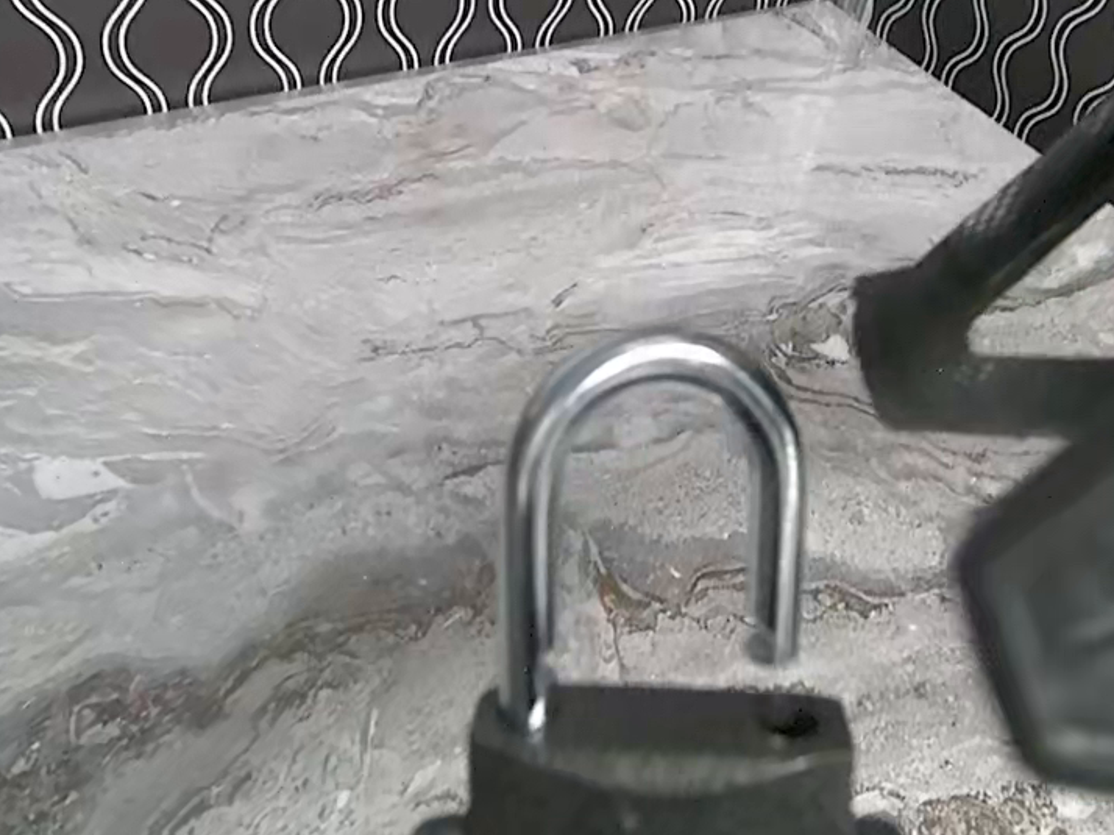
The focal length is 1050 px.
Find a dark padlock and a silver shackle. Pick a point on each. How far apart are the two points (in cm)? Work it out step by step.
Dark padlock: pixel (660, 807), depth ≈ 8.2 cm
Silver shackle: pixel (640, 359), depth ≈ 8.6 cm
Offset across the image ≈ 3.3 cm
Depth offset = 8.6 - 8.2 = 0.4 cm
Distance = √(offset across the image² + depth offset²) = √(3.3² + 0.4²) = 3.3 cm
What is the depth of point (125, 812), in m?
0.328
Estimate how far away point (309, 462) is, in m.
0.439
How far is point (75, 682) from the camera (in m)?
0.353
